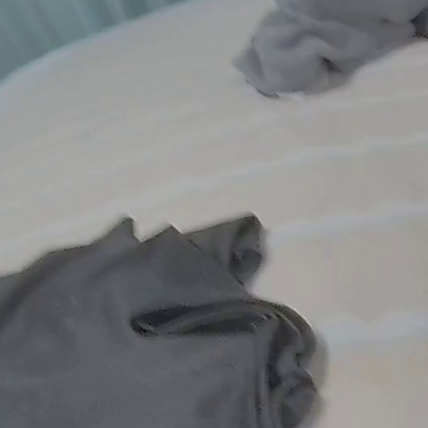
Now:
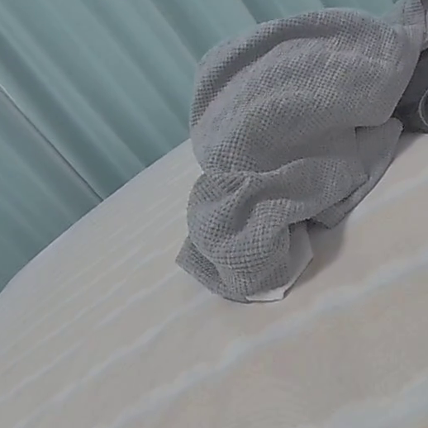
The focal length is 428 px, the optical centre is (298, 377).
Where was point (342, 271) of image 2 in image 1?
[344, 94]
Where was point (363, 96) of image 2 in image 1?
[394, 0]
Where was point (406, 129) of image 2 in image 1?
[417, 33]
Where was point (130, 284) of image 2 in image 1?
[173, 80]
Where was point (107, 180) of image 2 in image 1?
[134, 5]
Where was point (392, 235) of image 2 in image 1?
[380, 84]
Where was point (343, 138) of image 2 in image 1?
[371, 22]
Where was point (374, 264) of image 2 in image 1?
[364, 94]
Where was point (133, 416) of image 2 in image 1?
[180, 144]
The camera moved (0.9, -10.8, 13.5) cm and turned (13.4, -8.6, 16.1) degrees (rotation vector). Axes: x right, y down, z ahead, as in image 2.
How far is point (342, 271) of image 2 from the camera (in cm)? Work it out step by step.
In image 1: (344, 94)
Lens distortion: too large to triangulate
Depth by eye ≈ 21.7 cm
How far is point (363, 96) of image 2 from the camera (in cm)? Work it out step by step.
In image 1: (394, 0)
Lens distortion: too large to triangulate
Depth by eye ≈ 24.3 cm
